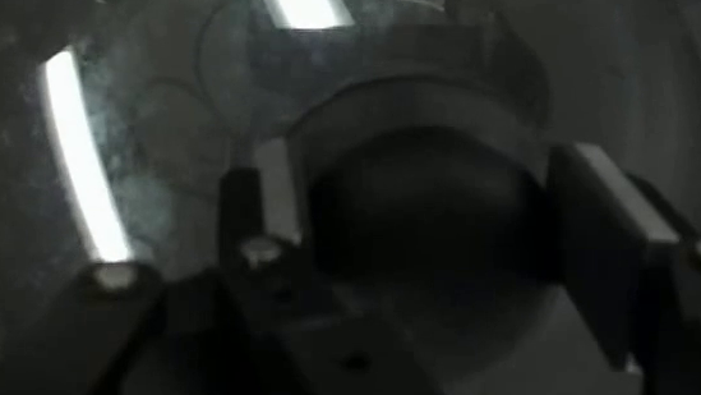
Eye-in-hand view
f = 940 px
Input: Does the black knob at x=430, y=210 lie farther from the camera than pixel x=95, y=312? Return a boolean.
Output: true
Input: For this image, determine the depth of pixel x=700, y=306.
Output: about 12.0 centimeters
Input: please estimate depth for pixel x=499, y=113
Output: about 17.6 centimeters
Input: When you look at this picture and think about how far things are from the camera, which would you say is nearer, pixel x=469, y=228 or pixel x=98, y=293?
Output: pixel x=98, y=293
